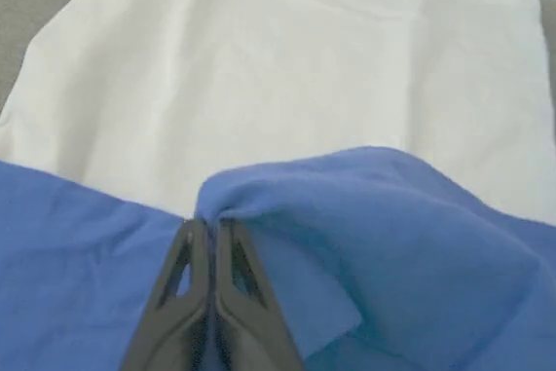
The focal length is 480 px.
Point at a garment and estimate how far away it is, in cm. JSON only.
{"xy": [468, 314], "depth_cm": 13.6}
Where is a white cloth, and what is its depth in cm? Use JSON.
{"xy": [208, 68], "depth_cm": 27.9}
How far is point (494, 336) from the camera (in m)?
0.14
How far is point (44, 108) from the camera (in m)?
0.26
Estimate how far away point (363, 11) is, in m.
0.30
